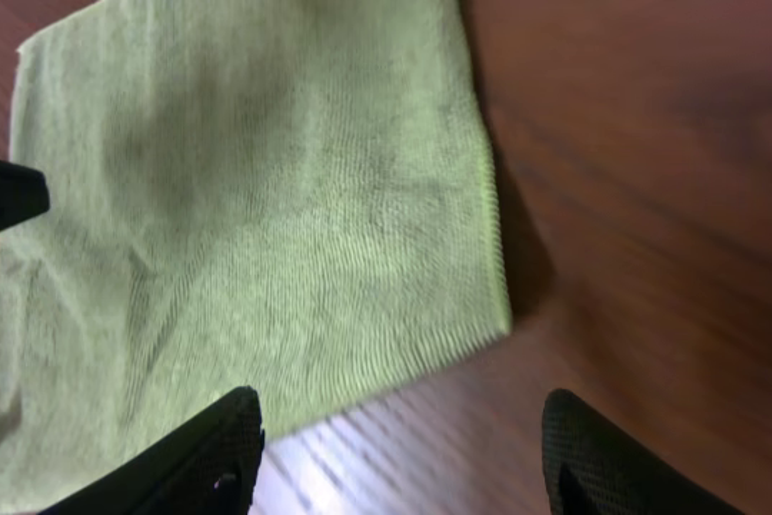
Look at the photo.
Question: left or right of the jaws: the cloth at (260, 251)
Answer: My answer: left.

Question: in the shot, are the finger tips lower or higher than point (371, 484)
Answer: The finger tips are higher in the shot.

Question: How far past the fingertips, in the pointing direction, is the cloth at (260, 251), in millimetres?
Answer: Approx. 113 millimetres.

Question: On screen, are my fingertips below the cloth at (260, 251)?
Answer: Yes.

